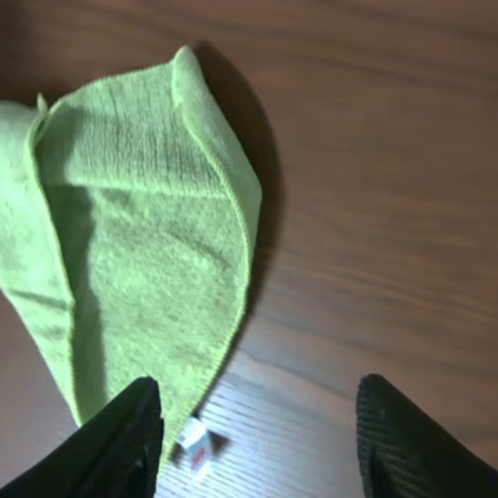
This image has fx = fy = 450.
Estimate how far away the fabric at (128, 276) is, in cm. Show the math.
True size ≈ 22.7 cm
Endpoints: (39, 100), (195, 407)
Apparent size = √((195 − 39)² + (407 − 100)²) = 344 px
Depth = focal length × true size ÷ apparent size = 450 × 22.7 ÷ 344 = 29.7 cm
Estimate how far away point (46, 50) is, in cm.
31.2
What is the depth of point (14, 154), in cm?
27.6
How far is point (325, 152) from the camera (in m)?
0.25
